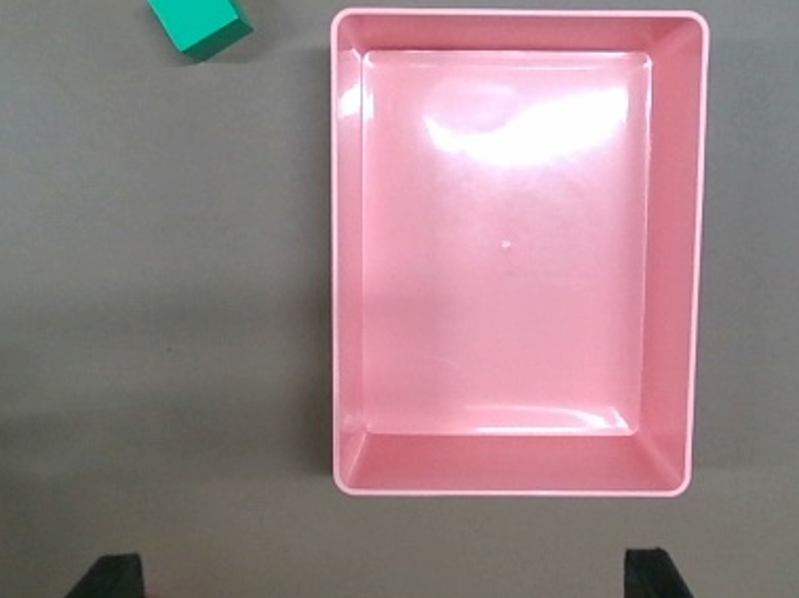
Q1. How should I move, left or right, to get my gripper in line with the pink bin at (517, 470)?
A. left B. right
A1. B

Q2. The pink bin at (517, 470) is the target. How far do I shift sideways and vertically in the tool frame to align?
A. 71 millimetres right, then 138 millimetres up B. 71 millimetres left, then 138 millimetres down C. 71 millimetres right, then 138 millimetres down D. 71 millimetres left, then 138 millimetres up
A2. C

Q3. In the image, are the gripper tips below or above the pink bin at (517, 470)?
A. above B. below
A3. B

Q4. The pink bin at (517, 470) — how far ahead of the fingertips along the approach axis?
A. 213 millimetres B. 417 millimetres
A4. B

